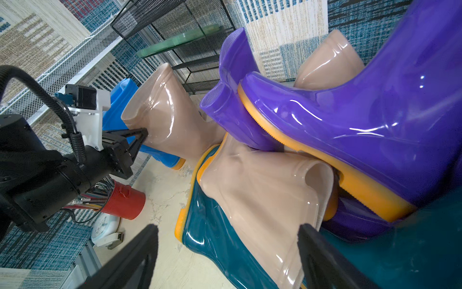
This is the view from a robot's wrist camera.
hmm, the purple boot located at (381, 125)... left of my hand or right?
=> right
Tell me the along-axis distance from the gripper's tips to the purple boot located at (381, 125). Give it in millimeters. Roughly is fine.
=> 81 mm
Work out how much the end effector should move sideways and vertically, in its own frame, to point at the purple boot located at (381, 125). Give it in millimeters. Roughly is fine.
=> 142 mm to the right, then 33 mm up
